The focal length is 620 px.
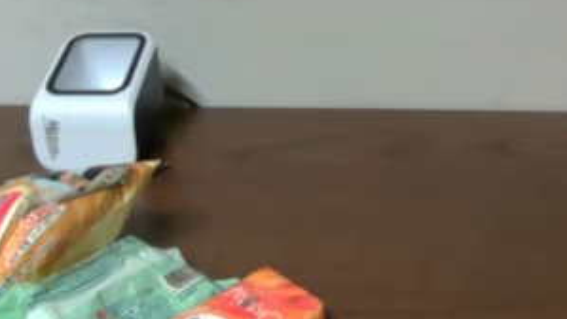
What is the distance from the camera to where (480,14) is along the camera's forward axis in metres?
0.561

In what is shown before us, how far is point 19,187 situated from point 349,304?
7.85 inches

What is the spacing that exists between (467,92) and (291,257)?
29.0 cm

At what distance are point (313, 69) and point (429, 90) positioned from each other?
0.375 ft

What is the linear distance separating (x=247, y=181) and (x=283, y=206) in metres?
0.049

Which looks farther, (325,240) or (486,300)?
(325,240)

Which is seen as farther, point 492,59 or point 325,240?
point 492,59

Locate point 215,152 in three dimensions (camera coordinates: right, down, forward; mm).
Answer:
(-59, -5, 542)

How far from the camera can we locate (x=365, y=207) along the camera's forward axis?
0.447m

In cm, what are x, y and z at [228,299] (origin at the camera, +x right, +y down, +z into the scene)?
(-2.8, 7.3, 31.9)

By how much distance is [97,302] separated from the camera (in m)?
0.312

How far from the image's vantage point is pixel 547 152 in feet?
1.658

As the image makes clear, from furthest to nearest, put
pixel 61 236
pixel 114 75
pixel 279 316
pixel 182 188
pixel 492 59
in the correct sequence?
pixel 492 59 → pixel 114 75 → pixel 182 188 → pixel 61 236 → pixel 279 316

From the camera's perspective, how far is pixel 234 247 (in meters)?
0.413

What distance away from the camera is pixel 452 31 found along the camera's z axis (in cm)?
57.1

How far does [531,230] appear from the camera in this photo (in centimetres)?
40.9

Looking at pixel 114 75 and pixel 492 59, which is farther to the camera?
pixel 492 59

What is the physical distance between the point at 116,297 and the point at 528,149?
0.362m

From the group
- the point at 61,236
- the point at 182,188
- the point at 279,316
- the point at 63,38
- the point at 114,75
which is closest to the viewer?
the point at 279,316

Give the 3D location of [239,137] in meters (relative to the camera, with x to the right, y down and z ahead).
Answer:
(-0.039, -0.019, 0.567)

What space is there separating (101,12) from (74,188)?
0.307m

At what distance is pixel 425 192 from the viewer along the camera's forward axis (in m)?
0.461

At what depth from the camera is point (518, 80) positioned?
58.1cm
